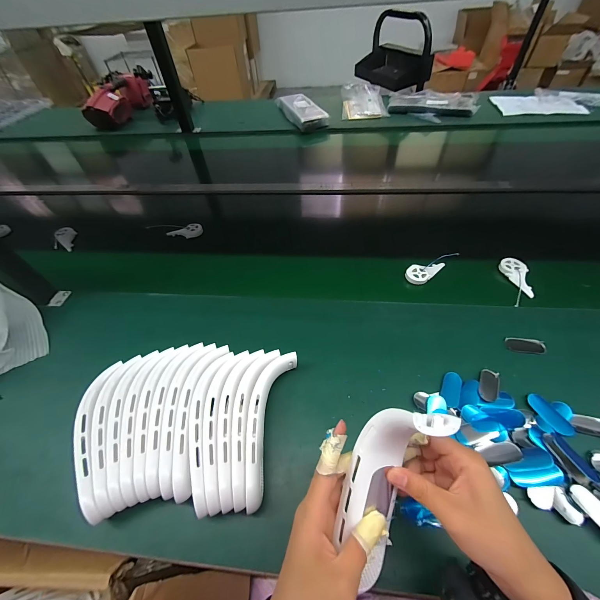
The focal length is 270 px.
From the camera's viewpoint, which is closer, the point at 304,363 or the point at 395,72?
the point at 304,363

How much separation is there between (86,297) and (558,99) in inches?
65.99

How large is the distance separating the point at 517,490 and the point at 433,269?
37.7 cm

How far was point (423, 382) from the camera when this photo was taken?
41.8 cm

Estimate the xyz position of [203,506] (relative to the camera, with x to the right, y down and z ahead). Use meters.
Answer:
(-0.109, 0.232, 0.305)

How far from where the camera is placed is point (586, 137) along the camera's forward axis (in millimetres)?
1307

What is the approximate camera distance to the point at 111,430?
1.177ft

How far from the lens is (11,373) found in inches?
18.74

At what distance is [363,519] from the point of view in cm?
23.4

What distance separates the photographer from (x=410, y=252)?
2.151 metres

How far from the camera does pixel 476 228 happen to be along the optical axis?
6.111 feet

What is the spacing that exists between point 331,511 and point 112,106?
1517mm

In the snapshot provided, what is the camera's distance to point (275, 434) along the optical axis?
1.261 feet

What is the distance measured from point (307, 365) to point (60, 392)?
1.328ft

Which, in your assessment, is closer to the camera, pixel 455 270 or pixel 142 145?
pixel 455 270

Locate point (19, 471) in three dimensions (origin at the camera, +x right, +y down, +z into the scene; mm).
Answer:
(-400, 245, 387)

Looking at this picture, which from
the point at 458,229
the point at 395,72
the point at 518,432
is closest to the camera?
the point at 518,432

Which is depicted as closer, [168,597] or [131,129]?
[168,597]

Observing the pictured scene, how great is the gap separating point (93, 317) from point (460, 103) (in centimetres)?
135.2

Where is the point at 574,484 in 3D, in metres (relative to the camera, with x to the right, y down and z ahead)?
(0.325, 0.219, 0.322)

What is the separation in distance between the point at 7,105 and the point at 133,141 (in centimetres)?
79.7

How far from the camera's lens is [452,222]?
199.3 centimetres

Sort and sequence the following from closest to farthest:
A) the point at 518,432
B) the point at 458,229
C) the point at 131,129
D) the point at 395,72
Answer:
the point at 518,432
the point at 131,129
the point at 395,72
the point at 458,229
